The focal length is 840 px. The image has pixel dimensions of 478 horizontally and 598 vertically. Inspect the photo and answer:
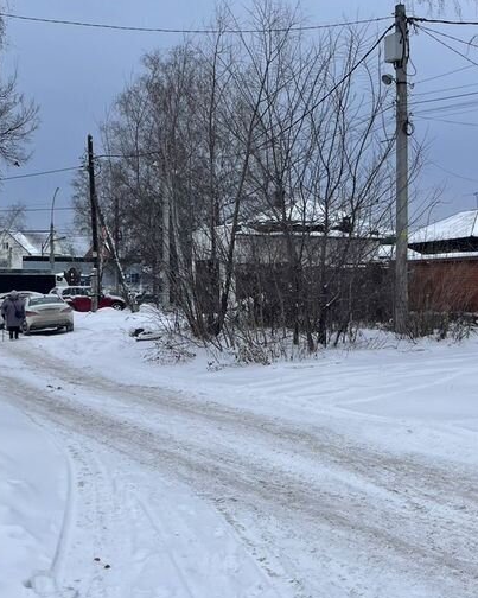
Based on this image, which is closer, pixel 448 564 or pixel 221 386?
pixel 448 564

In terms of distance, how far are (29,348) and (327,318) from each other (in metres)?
12.1

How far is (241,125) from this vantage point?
58.1 ft

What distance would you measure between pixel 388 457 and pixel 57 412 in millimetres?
5747

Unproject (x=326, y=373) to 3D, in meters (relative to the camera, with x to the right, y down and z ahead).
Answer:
(1.54, 1.29, 14.76)

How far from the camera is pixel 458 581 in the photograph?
508 cm

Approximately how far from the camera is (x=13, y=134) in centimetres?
1470

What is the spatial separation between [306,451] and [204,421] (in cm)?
254

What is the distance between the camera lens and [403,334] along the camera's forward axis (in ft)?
57.1

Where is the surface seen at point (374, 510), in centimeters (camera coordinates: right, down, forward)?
(107, 167, 675)

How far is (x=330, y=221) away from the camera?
17064 millimetres

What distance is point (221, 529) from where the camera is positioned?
248 inches

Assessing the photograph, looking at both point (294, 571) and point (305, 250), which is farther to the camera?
point (305, 250)

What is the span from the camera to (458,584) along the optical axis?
504 centimetres

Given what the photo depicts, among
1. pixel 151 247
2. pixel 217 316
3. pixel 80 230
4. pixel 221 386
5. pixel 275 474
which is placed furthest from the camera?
pixel 80 230

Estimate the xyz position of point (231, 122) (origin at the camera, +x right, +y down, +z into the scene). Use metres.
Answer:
(-0.15, -3.77, 17.86)

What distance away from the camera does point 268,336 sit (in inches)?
681

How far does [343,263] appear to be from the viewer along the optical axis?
1683 centimetres

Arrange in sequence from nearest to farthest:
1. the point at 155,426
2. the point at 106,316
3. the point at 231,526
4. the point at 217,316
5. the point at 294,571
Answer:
1. the point at 294,571
2. the point at 231,526
3. the point at 155,426
4. the point at 217,316
5. the point at 106,316

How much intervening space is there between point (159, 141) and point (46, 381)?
6.76 m

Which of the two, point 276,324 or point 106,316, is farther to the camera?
point 106,316

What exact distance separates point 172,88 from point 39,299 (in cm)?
1492

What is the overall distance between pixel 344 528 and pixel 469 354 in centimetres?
988
